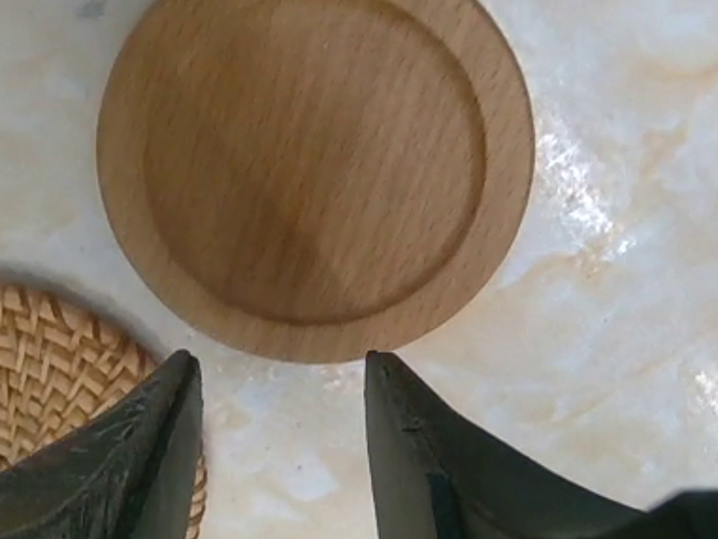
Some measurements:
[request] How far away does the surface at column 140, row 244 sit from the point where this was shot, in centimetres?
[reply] 15.3 cm
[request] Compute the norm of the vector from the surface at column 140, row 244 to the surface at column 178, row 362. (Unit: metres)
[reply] 0.033 m
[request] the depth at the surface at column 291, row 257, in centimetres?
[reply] 15.8 cm
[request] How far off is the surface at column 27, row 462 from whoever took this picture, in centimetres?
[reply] 8.7 cm
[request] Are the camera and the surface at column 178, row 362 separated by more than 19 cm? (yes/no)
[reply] No
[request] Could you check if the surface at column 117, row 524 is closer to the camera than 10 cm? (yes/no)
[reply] Yes
